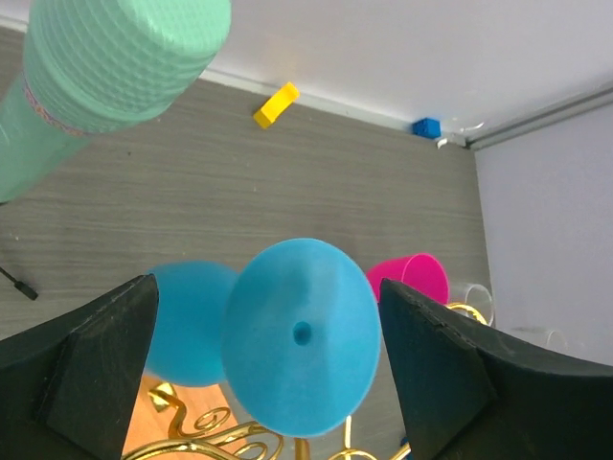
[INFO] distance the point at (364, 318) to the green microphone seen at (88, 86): 0.134 m
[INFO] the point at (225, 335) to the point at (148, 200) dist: 0.370 m
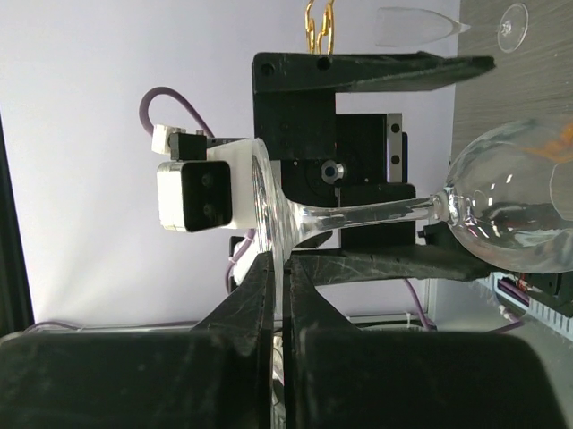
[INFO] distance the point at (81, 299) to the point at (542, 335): 0.887 m
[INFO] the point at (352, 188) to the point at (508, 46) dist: 0.524 m
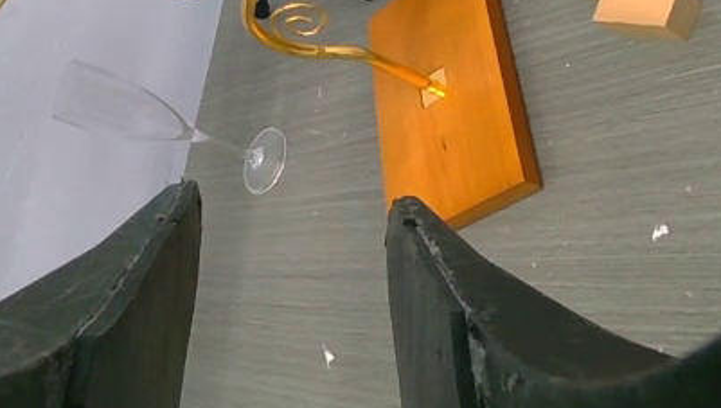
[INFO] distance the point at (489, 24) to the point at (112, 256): 0.473 m
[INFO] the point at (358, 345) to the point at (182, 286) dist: 0.479 m
